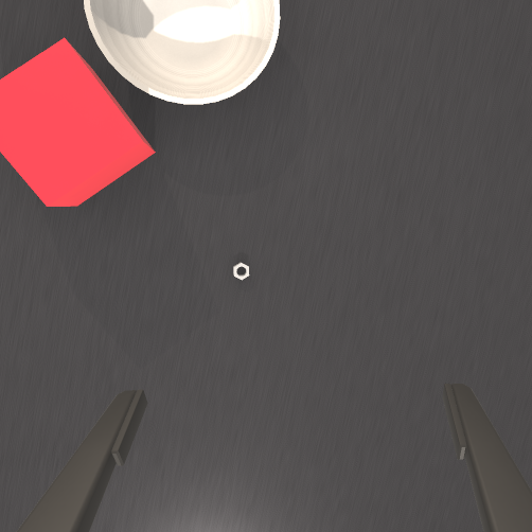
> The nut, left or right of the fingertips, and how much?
left: 49 mm
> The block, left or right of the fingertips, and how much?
left: 121 mm
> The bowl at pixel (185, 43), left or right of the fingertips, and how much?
left: 76 mm
